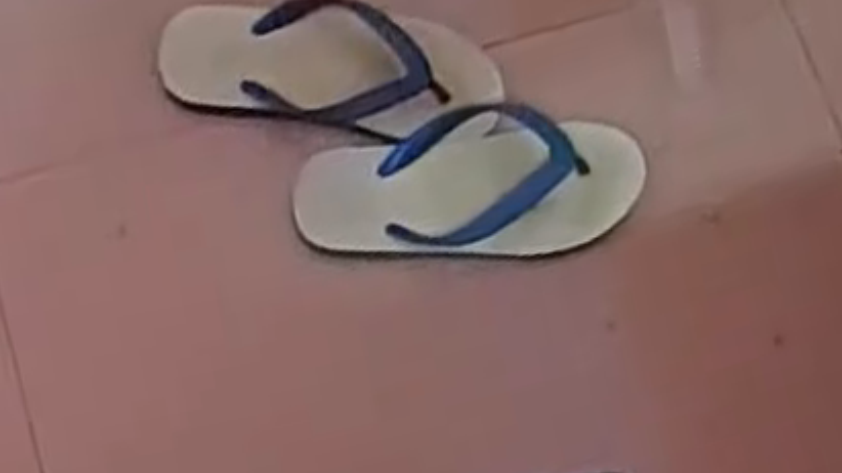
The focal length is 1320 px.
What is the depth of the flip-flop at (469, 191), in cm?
90.9
